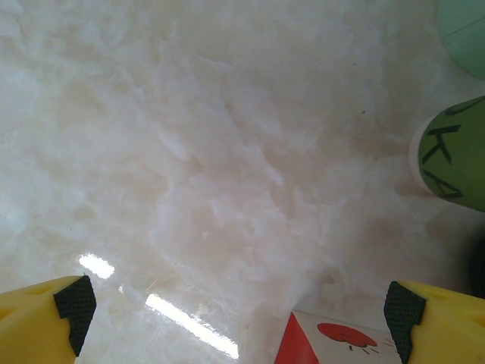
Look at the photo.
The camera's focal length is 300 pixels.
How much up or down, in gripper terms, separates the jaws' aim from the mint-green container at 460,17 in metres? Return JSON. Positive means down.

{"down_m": -0.085}

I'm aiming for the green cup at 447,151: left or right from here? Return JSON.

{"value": "right"}

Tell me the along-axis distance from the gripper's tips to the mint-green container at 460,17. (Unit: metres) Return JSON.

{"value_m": 0.142}

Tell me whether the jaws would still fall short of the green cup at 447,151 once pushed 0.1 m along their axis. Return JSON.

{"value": false}

